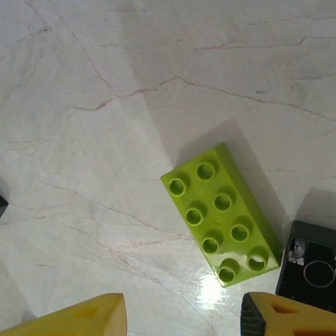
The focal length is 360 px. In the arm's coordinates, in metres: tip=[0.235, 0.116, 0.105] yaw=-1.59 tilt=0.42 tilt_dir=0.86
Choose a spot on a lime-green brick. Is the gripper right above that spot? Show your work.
Lime-green brick: pixel (219, 213)
Spot straight below the gripper: (236, 223)
Gap right in the picture ≈ -0.009 m
Gap up in the picture ≈ 0.004 m
Picture right, in the arm's axes = (cos(yaw), sin(yaw)) = (cos(-1.59), sin(-1.59)) = (-0.019, -1.000)
Picture up, in the arm's axes = (-sin(yaw), cos(yaw)) = (1.000, -0.019)
Move = gap right × picture right + gap up × picture up = -0.009 × (-0.019, -1.000) + 0.004 × (1.000, -0.019) = (0.004, 0.009) m
Target = tip + move = (0.235, 0.116) + (0.004, 0.009) = (0.239, 0.125) m
Distance to move = √(0.004² + 0.009²) = 0.010 m
Lined up (within 0.02 m)? 0.010 < 0.02, so yes
